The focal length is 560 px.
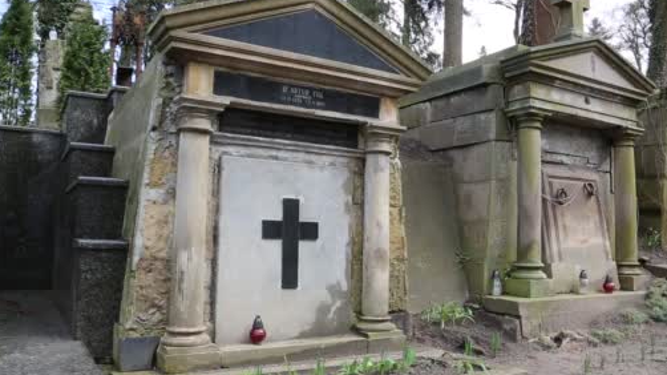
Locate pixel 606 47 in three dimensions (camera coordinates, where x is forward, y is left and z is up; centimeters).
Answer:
(685, -336, 172)

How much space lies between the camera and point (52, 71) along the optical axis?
36.5ft

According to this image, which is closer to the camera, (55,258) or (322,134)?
(322,134)

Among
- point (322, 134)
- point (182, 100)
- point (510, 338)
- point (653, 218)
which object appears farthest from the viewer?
point (653, 218)

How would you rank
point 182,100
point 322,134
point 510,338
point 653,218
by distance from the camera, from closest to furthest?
point 182,100, point 322,134, point 510,338, point 653,218

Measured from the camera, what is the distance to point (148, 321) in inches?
160

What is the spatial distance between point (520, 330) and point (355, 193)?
2343 millimetres

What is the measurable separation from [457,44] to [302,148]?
7178mm

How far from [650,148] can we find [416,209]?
4.58 m

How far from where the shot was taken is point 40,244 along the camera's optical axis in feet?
21.3

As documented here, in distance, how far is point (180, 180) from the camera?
163 inches

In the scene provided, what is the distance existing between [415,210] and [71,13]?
10561 millimetres

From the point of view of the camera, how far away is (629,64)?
712 cm

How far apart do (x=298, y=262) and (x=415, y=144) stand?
134 inches

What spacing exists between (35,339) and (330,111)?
2.85 m

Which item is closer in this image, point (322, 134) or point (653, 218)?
point (322, 134)

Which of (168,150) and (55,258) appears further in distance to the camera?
(55,258)

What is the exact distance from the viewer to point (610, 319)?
256 inches

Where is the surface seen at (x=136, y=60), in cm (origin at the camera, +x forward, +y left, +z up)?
(1719, 606, 390)

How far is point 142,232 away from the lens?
4065 mm

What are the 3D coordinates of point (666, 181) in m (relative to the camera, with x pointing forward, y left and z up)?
(8.45, -5.05, 0.09)

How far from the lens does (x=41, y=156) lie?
6775 millimetres

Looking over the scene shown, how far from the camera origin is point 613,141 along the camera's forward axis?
24.8ft
